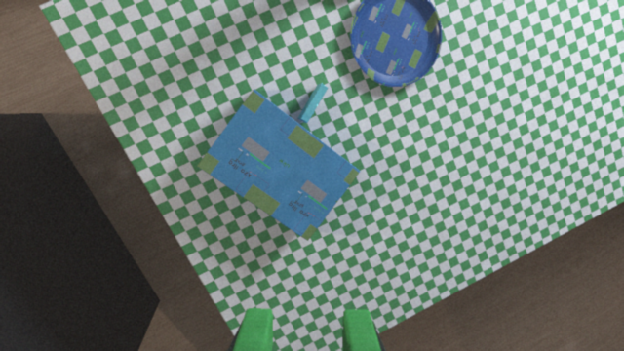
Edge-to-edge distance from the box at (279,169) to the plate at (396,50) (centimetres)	11.1
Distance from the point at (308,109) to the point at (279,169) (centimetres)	8.7
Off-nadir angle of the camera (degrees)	15
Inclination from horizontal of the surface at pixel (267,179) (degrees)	0
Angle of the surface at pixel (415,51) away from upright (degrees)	90
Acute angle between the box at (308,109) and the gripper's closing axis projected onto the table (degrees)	60
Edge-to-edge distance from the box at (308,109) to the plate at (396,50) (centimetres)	5.5
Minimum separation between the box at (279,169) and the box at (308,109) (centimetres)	0.8
